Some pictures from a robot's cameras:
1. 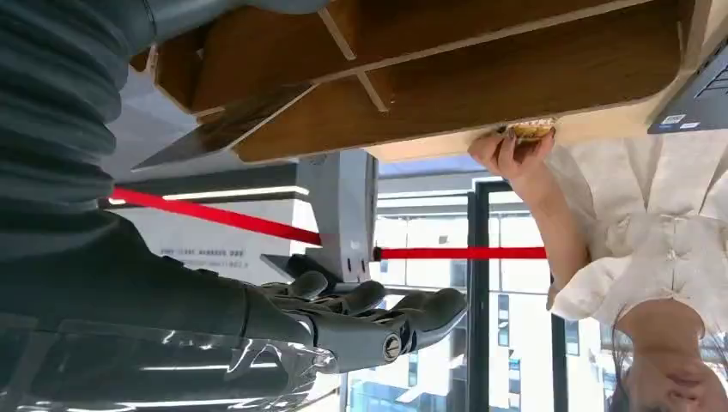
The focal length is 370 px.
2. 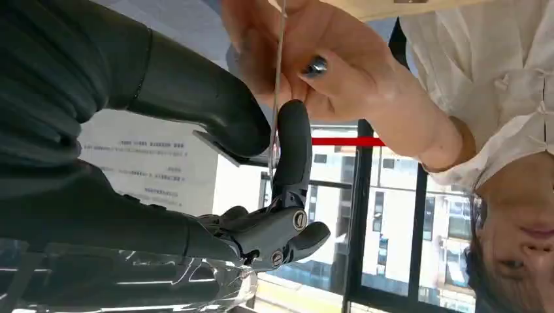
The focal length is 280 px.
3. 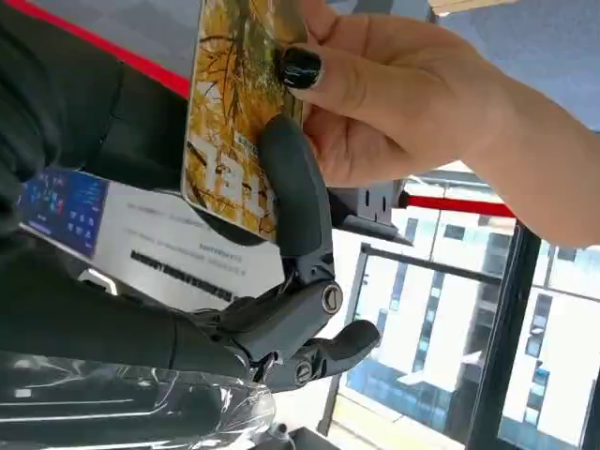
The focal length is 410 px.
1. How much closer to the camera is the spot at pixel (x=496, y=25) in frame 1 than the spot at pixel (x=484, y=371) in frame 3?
2.90 m
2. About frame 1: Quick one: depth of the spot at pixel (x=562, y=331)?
about 3.10 m
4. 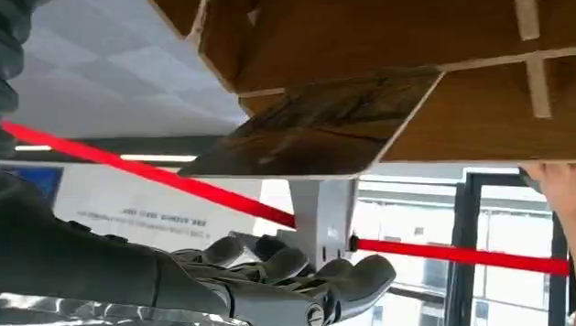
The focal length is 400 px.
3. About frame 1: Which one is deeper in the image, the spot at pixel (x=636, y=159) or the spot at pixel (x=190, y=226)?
the spot at pixel (x=190, y=226)
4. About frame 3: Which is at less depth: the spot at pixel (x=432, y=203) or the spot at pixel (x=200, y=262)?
the spot at pixel (x=432, y=203)
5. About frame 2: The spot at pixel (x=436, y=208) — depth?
about 3.11 m
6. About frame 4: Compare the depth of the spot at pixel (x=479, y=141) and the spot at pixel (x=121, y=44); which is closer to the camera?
the spot at pixel (x=479, y=141)
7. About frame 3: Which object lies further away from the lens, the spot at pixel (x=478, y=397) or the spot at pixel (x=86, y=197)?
the spot at pixel (x=86, y=197)
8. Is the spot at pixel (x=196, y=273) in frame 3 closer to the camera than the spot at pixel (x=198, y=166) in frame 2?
no
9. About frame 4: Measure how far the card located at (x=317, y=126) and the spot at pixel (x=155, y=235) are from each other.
about 3.88 m
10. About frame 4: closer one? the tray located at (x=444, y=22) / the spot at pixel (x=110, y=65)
the tray located at (x=444, y=22)
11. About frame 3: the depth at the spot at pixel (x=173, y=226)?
about 4.08 m
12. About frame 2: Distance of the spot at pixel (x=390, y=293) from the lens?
about 3.15 m
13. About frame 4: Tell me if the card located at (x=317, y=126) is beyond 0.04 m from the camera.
yes
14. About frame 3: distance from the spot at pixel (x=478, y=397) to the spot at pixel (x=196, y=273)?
about 2.54 m
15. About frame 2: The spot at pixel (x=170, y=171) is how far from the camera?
about 3.38 m
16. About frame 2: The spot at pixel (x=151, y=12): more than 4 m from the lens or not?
no
